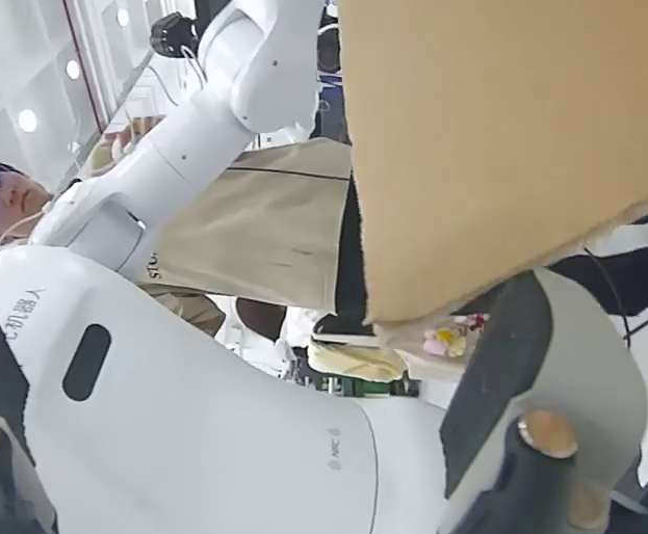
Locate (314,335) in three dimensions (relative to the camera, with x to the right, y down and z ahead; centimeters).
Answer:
(-2.9, 17.3, 120.8)

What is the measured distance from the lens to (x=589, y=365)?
0.084m

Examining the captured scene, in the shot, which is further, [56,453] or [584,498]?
[56,453]

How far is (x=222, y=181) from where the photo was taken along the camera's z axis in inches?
39.09

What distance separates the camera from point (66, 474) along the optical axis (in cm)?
31.2

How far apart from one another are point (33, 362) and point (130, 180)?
245 millimetres

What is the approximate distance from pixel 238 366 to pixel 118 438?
12.6 cm

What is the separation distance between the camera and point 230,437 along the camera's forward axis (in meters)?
0.393

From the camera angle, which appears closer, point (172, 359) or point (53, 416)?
point (53, 416)

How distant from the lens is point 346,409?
0.459m

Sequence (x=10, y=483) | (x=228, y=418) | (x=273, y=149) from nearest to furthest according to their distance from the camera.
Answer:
(x=10, y=483), (x=228, y=418), (x=273, y=149)

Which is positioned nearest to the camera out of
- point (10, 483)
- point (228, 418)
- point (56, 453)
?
point (10, 483)

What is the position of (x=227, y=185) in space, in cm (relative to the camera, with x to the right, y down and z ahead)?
(-19.8, -15.3, 99.1)

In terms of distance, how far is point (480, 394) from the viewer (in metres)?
0.091

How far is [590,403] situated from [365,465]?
368mm

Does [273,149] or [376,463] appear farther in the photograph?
[273,149]

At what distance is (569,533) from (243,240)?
892 mm

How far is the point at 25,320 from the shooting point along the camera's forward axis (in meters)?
0.354

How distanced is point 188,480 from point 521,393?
33.5 cm

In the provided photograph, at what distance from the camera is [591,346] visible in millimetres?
85

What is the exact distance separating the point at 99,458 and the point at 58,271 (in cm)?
15.6

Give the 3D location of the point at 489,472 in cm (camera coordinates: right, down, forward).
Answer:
(2.4, 3.0, 7.6)

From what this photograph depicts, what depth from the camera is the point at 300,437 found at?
417mm
